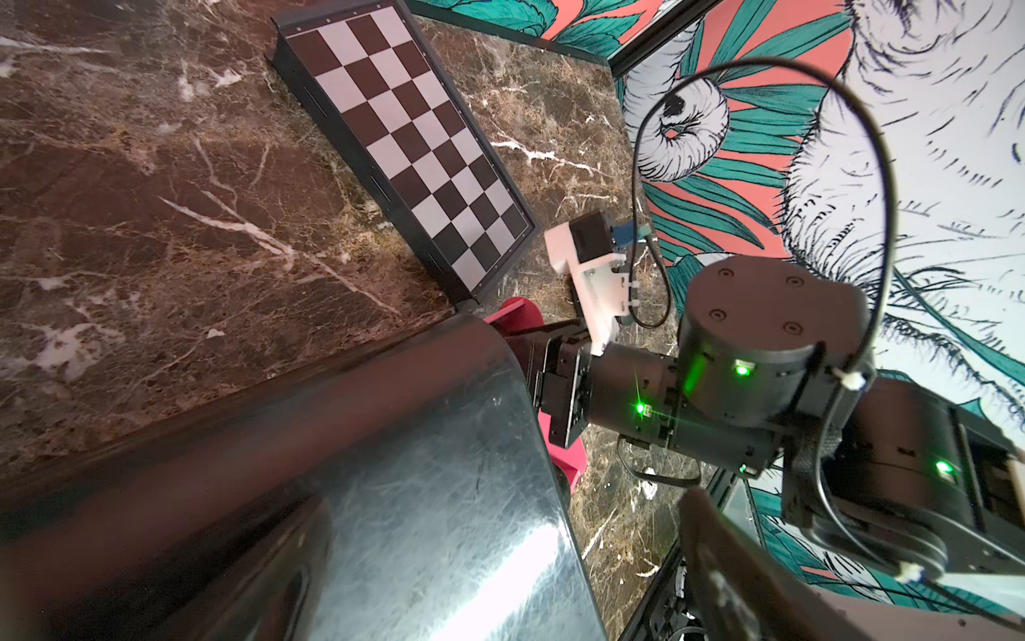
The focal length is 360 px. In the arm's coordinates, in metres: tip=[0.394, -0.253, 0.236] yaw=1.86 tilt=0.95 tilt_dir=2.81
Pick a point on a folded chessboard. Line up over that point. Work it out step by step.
Folded chessboard: at (411, 143)
Where the gripper would land: (441, 492)
Gap right in the image ≈ 0.039 m, ignoring height (the point only appears left of the landing spot because of the viewpoint)
Gap up in the image ≈ 0.234 m
Image right, in the arm's axes = (cos(yaw), sin(yaw)) = (cos(1.86), sin(1.86)) = (-0.285, 0.958)
Image up, in the arm's axes = (-sin(yaw), cos(yaw)) = (-0.958, -0.285)
Move = gap right × image right + gap up × image up = 0.039 × (-0.285, 0.958) + 0.234 × (-0.958, -0.285) = (-0.235, -0.029) m
New position = tip + move = (0.394, -0.253) + (-0.235, -0.029) = (0.159, -0.282) m
Distance to move = √((-0.235)² + (-0.029)²) = 0.237 m
Lined up before the move (within 0.02 m)? 0.237 ≥ 0.02, so no
